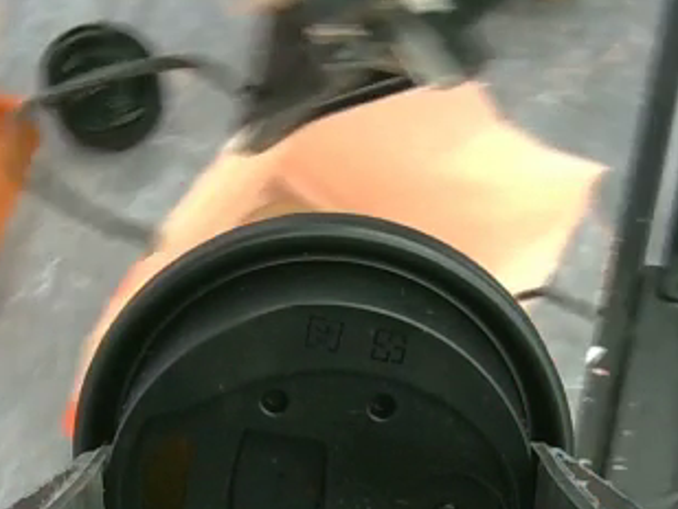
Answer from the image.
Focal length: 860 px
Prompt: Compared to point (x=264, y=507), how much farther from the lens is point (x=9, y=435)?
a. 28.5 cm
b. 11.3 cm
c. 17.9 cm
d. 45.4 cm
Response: d

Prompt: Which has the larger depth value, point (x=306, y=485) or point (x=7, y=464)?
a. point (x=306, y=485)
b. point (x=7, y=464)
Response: b

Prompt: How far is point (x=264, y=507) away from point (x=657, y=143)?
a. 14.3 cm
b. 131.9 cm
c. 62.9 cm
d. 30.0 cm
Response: c

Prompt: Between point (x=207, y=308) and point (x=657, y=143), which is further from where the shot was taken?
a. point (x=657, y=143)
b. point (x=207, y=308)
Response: a

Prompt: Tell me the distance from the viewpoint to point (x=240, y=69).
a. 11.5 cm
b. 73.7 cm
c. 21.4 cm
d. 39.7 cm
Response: b

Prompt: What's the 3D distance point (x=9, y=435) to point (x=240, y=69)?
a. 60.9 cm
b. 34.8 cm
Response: b

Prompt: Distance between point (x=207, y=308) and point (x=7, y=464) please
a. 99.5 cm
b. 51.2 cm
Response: b

